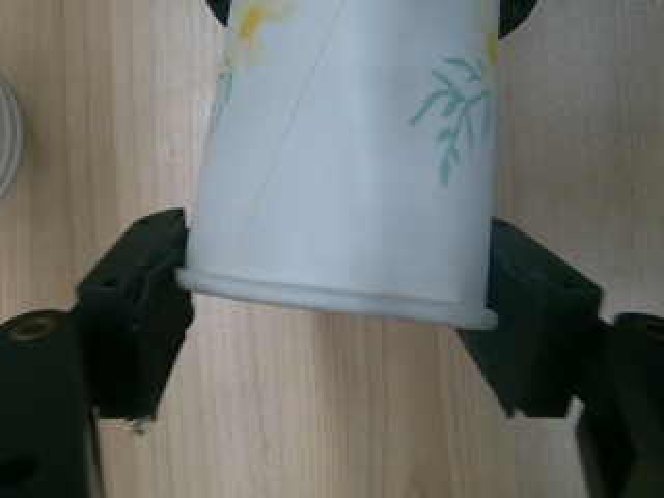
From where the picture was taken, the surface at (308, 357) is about 6.5 in away.
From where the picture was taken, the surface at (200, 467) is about 6.6 in away.
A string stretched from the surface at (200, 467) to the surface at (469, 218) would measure 5.7 in.
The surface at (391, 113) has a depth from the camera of 2.8 in.
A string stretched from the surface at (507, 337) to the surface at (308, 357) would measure 3.7 in.
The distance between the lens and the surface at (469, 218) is 3.1 in.
